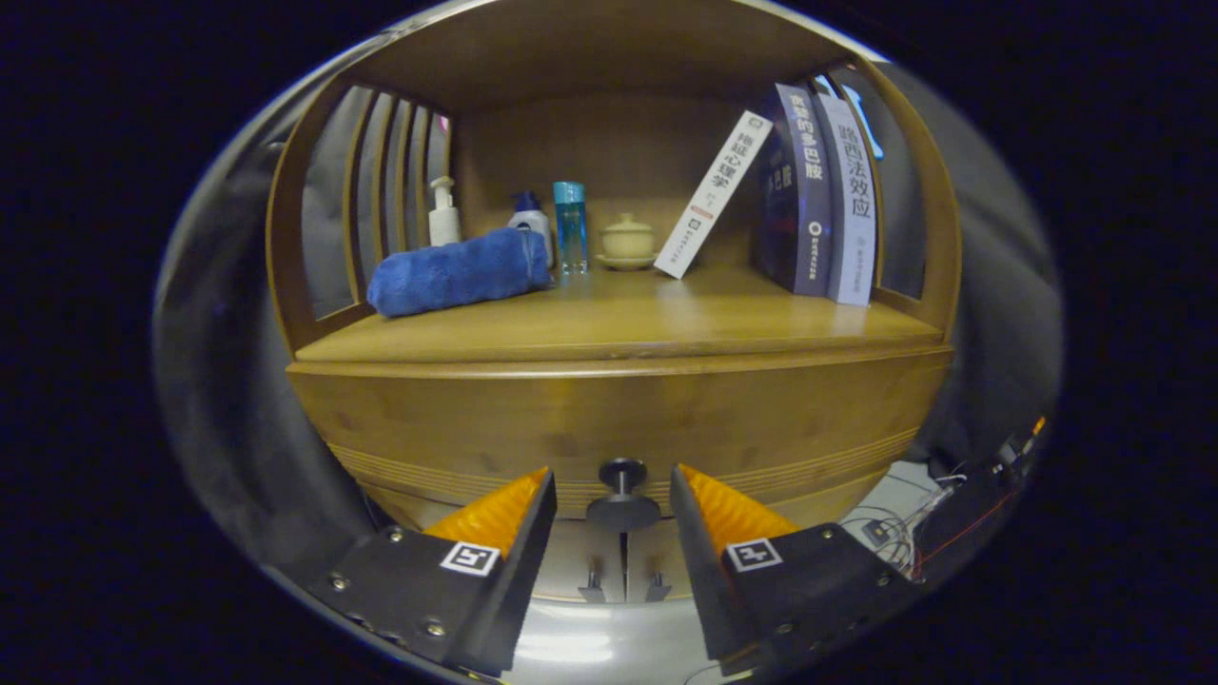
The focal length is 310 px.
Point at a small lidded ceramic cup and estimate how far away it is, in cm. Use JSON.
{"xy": [628, 240], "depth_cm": 36.3}
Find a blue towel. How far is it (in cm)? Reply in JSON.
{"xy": [457, 271], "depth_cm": 23.2}
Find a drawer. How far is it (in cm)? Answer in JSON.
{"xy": [619, 433], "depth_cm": 16.0}
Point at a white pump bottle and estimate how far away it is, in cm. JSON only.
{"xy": [443, 213], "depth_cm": 34.0}
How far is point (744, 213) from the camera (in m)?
0.415
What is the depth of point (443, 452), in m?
0.167
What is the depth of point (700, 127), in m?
0.358
